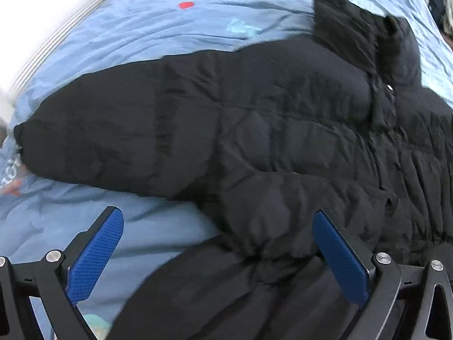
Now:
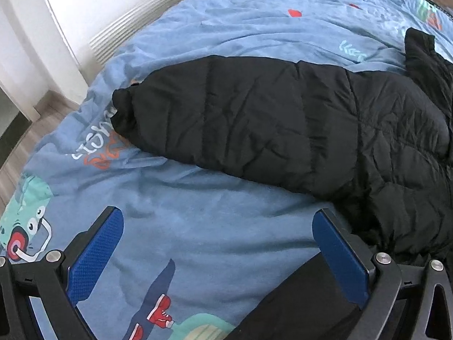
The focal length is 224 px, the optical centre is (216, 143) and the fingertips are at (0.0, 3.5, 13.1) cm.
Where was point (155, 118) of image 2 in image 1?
[35, 147]
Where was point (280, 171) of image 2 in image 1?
[124, 178]
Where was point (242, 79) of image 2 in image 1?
[96, 93]
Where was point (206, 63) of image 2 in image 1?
[74, 85]
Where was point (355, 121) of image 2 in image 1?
[214, 107]
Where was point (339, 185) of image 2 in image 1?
[186, 184]
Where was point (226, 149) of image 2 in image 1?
[81, 164]
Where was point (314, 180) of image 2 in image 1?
[156, 183]
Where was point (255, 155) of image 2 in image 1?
[102, 166]
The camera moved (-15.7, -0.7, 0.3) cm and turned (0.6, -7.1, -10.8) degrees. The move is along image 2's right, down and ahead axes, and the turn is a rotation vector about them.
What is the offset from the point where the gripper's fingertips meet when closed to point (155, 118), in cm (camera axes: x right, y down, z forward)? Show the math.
In image 1: (35, 147)
Lens distortion: too large to triangulate
Estimated depth ≈ 28.9 cm
Right of the camera ≈ -8.1 cm
Down from the camera ≈ -3.2 cm
Offset = (right, down, depth) - fingertips = (-8.1, -3.2, 28.9) - (0.0, 3.5, 13.1) = (-8.1, -6.7, 15.8) cm
Is that point where the fingertips would close? no
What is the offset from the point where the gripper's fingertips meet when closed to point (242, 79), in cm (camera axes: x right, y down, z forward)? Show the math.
In image 1: (96, 93)
Lens distortion: too large to triangulate
Estimated depth ≈ 30.6 cm
Right of the camera ≈ 3.7 cm
Down from the camera ≈ -9.0 cm
Offset = (right, down, depth) - fingertips = (3.7, -9.0, 30.6) - (0.0, 3.5, 13.1) = (3.7, -12.5, 17.5) cm
Is that point where the fingertips would close? no
